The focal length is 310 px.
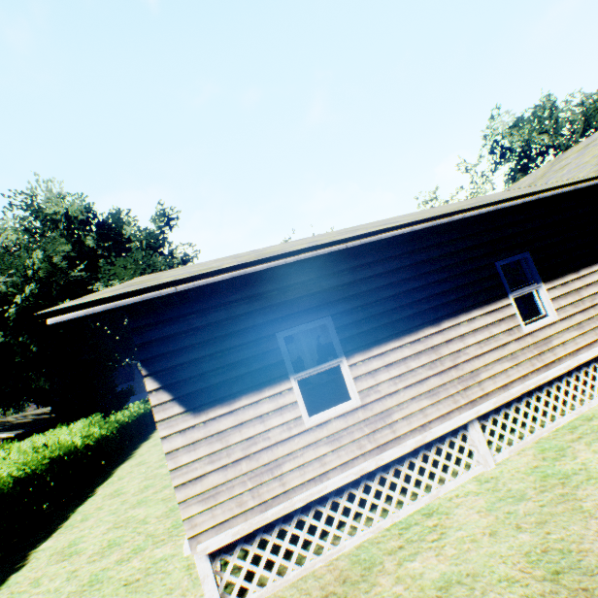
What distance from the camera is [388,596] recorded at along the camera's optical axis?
3811mm

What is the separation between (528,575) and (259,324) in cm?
455

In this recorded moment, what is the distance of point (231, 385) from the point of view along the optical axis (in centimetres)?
488

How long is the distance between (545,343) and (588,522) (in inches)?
142

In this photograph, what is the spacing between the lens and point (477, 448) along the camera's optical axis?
571 cm

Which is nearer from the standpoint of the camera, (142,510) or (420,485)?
(420,485)

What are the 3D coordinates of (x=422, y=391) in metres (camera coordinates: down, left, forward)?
(1.70, -2.26, 5.65)

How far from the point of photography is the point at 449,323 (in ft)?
20.0

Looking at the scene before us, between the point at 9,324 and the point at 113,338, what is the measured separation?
34.9 feet

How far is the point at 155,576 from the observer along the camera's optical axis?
584 cm

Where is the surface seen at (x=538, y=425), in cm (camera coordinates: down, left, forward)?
(254, -478, 619)

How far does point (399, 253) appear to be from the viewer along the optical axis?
615cm

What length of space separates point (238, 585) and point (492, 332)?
20.3ft

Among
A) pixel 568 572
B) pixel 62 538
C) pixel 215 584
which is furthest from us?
pixel 62 538

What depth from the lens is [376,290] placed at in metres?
5.85

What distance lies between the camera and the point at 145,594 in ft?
17.8

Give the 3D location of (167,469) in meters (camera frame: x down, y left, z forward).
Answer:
(7.19, 5.54, 13.03)

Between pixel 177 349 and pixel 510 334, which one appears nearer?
pixel 177 349

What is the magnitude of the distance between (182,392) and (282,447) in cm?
178

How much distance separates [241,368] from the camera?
497 centimetres

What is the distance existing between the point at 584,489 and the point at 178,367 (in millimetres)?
6203

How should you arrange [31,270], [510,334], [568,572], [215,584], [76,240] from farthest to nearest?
1. [76,240]
2. [31,270]
3. [510,334]
4. [215,584]
5. [568,572]

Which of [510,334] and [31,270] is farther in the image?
[31,270]
